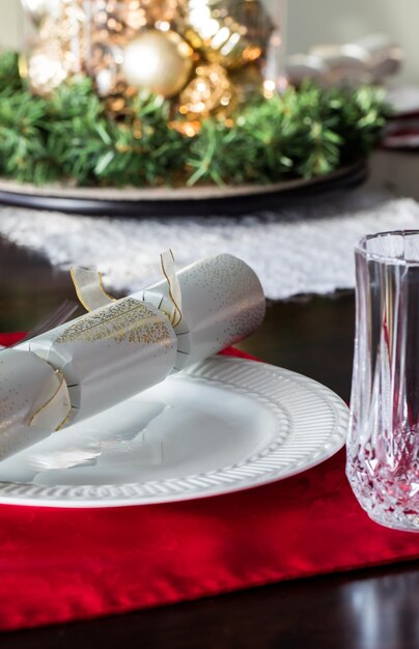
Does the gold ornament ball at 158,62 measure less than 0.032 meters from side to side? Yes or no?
no
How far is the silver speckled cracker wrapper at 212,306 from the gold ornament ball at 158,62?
approx. 0.60 meters
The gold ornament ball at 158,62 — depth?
approx. 1.53 meters
